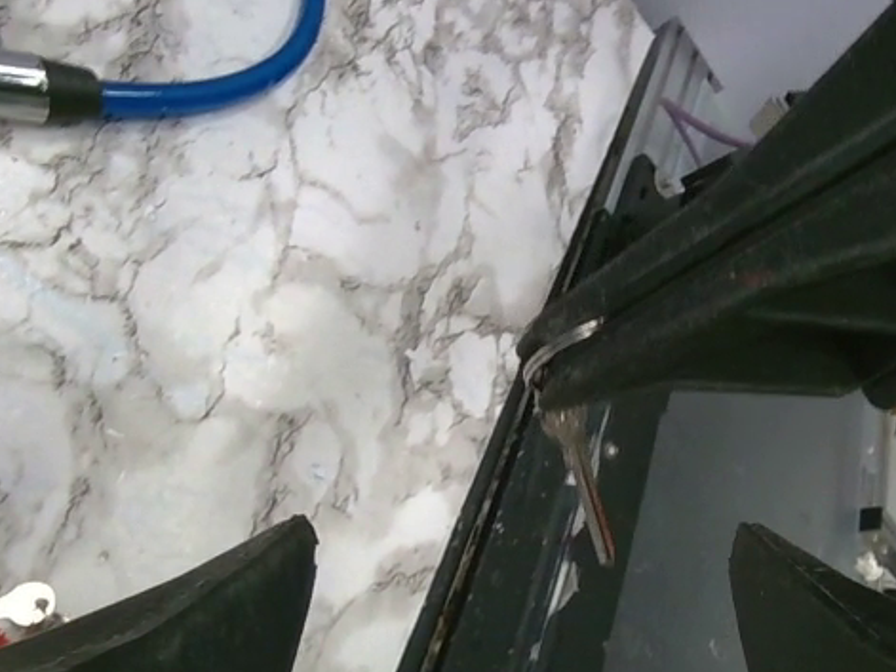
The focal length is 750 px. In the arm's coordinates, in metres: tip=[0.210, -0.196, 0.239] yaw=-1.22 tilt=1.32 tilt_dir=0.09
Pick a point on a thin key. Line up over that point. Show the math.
Thin key: pixel (562, 425)
Where the gripper would land: (133, 624)
Gap right in the image ≈ -0.002 m
Gap up in the image ≈ 0.021 m
Image right, in the arm's axes = (cos(yaw), sin(yaw)) = (cos(-1.22), sin(-1.22)) = (0.344, -0.939)
Image up, in the arm's axes = (-sin(yaw), cos(yaw)) = (0.939, 0.344)
Move = gap right × image right + gap up × image up = -0.002 × (0.344, -0.939) + 0.021 × (0.939, 0.344) = (0.019, 0.009) m
New position = tip + move = (0.210, -0.196) + (0.019, 0.009) = (0.229, -0.187) m
Distance to move = √(0.019² + 0.009²) = 0.021 m
Lined up already (within 0.02 m)? 0.021 ≥ 0.02, so no
